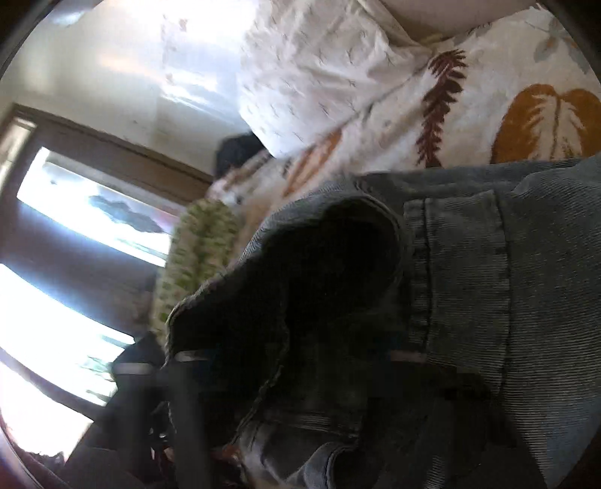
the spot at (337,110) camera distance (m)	0.306
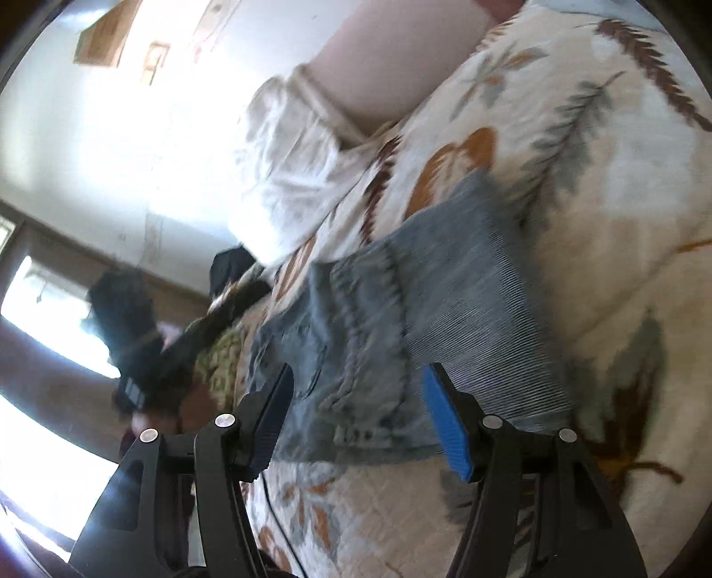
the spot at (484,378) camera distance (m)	0.129
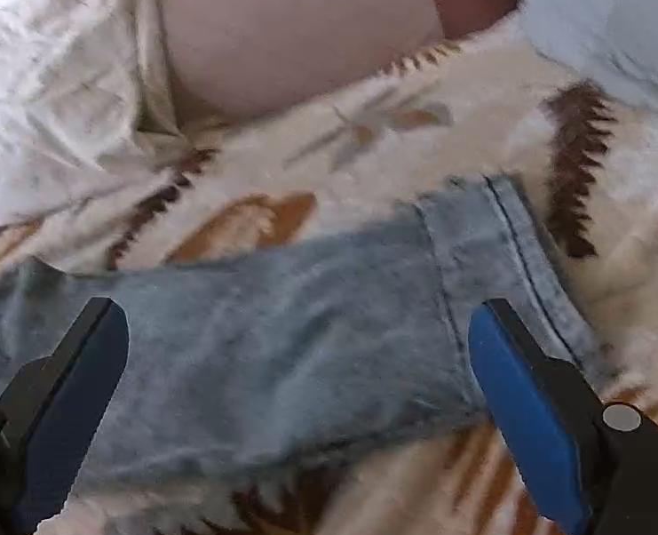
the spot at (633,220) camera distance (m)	0.301
